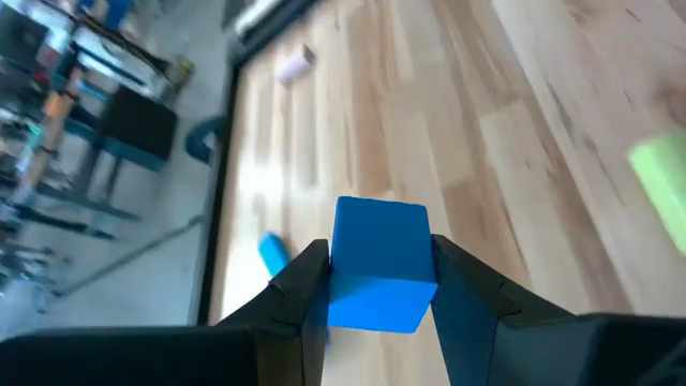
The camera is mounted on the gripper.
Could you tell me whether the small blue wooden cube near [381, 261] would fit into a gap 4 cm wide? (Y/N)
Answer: Y
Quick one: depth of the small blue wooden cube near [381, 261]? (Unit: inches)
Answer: 3.6 in
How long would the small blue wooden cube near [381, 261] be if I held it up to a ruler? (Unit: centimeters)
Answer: 3.9 cm
